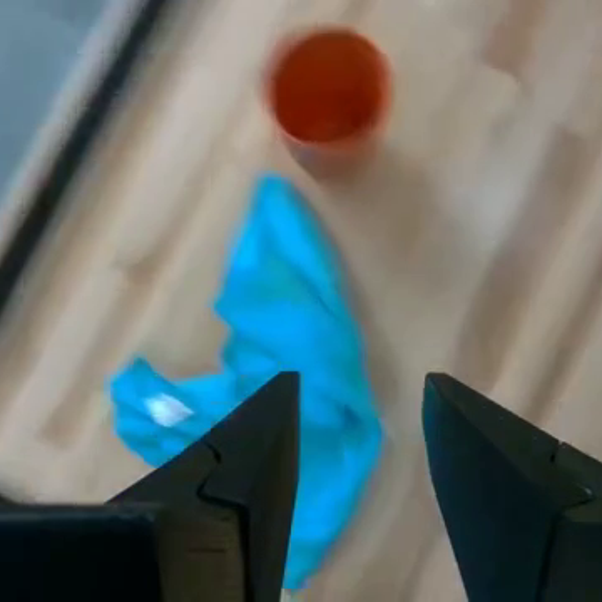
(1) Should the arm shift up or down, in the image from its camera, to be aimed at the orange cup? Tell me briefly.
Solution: Up from the camera's view.
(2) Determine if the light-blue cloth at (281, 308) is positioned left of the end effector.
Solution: yes
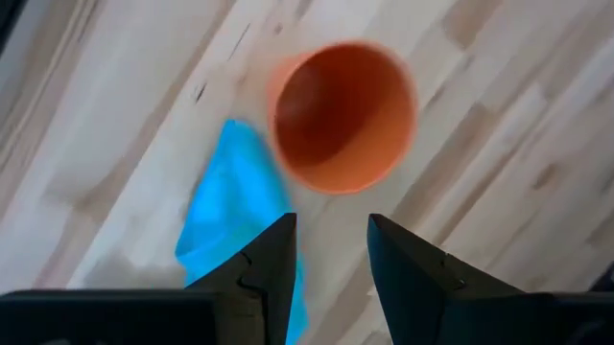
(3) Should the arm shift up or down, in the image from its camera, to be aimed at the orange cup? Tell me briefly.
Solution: Up from the camera's view.
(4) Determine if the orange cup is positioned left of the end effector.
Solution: no
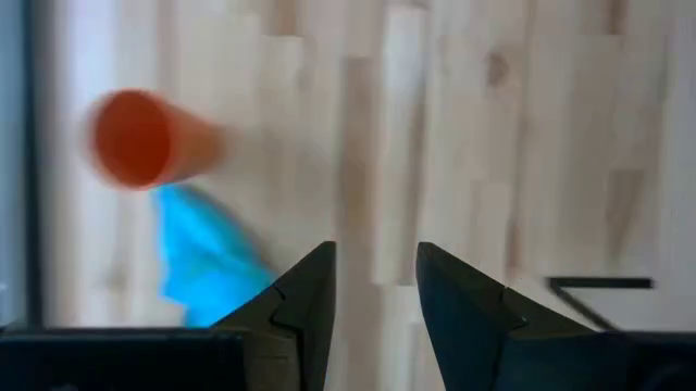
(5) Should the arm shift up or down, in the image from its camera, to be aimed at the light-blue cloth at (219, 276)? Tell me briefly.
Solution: Down from the camera's view.
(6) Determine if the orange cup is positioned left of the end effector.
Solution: yes
